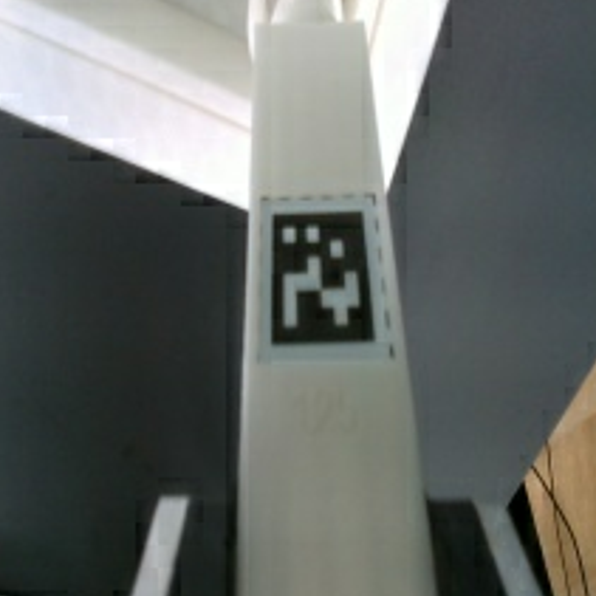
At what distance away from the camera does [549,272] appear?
0.241 m

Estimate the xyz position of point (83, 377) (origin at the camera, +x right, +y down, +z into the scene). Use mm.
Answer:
(-125, 26, 262)

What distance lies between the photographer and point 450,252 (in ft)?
0.764

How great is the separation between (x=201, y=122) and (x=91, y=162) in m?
0.070

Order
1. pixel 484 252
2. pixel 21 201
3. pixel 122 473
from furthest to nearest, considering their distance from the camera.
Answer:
pixel 122 473
pixel 484 252
pixel 21 201

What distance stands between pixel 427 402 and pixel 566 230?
94mm

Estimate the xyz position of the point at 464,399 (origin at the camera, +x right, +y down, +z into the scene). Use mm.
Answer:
(104, 36, 280)

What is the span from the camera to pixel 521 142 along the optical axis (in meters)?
0.208

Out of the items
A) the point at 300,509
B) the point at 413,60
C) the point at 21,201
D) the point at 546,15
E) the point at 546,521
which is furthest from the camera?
the point at 546,521

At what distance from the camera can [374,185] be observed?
93 millimetres

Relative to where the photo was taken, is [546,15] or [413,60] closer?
[413,60]

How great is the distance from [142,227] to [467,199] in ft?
0.527

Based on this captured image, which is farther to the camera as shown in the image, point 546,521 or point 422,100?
point 546,521

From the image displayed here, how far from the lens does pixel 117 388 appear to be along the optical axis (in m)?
0.266

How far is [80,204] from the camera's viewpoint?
21.5 cm

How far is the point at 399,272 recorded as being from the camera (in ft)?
0.778

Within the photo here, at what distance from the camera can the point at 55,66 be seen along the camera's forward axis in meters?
0.157

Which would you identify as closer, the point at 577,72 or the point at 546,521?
the point at 577,72

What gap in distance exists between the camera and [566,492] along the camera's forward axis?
1536 millimetres

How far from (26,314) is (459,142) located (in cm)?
22.8

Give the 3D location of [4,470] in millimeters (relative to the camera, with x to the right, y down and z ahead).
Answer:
(-194, 64, 295)

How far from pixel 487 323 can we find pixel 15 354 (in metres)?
0.267

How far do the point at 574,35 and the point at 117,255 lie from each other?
218 millimetres
